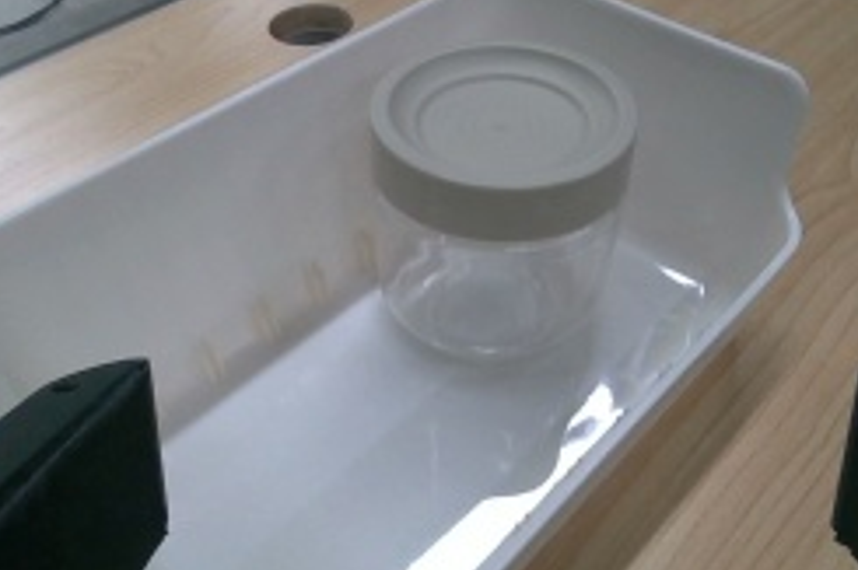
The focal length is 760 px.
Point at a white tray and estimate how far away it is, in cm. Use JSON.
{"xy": [379, 466], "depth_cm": 24.8}
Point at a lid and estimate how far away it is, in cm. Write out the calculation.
Position in the image: (502, 117)
Opposite edges: (376, 141), (632, 141)
Span in pixels = 632 - 376 = 256 px
Physical span ≈ 7.1 cm
Distance from the camera = focal length * physical span / span in pixels = 760 * 7.1 / 256 = 21.1 cm
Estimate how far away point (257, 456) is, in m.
0.25
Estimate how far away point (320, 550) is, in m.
0.23
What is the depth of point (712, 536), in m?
0.23
